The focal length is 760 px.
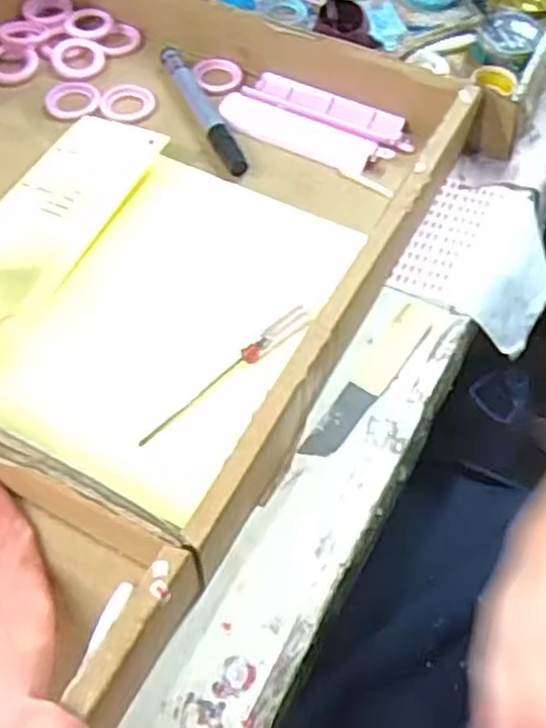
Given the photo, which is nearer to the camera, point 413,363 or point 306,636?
point 306,636

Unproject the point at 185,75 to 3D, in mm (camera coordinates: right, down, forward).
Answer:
(-63, -206, 535)

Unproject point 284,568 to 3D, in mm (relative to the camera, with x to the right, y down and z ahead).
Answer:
(6, 97, 372)

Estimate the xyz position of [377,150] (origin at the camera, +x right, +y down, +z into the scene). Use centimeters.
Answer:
(7.0, -14.2, 49.7)

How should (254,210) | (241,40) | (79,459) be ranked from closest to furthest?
1. (79,459)
2. (254,210)
3. (241,40)

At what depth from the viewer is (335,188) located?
0.493 metres

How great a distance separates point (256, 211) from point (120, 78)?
0.164m

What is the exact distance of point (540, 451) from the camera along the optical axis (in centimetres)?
117.2

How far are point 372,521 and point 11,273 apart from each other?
9.80 inches

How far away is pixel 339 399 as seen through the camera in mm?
417

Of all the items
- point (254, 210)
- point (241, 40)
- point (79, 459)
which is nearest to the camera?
point (79, 459)

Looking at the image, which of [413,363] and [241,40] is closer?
[413,363]

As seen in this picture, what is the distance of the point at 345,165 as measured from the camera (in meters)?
0.502

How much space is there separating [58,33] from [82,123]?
0.363 feet

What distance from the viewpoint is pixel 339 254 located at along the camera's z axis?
46.4cm

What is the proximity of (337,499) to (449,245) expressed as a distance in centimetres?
18.3

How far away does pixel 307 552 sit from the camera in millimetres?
377

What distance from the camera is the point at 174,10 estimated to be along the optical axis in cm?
54.1

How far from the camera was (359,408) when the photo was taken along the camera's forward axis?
1.361ft

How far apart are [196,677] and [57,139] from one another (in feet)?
1.160

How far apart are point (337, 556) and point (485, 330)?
17.2 centimetres

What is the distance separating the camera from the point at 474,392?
952 millimetres

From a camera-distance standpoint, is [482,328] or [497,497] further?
[497,497]
